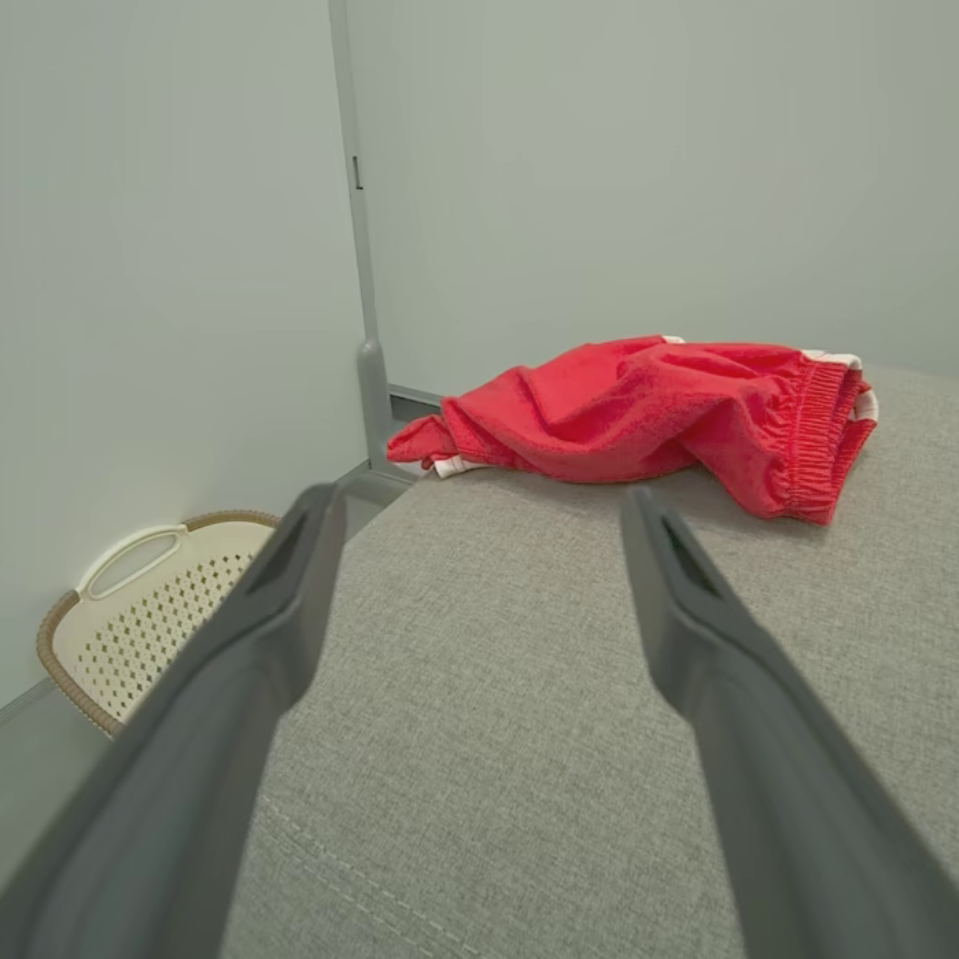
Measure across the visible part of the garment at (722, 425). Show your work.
Physical span ≈ 21.7 cm
Edges: (468, 393), (863, 443)
Apparent span = √((863 - 468)² + (443 - 393)²) = 398 px
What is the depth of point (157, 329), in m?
0.600
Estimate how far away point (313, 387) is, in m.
0.791
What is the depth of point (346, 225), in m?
0.765
